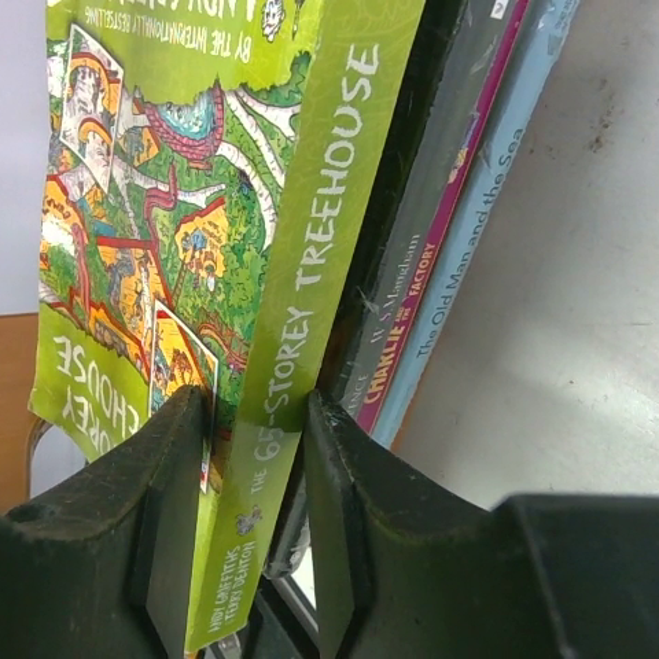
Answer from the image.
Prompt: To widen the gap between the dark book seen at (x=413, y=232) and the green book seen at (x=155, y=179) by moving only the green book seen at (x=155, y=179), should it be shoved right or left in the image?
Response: Left.

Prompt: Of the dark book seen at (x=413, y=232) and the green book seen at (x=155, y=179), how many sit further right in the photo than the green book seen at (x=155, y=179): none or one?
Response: One.

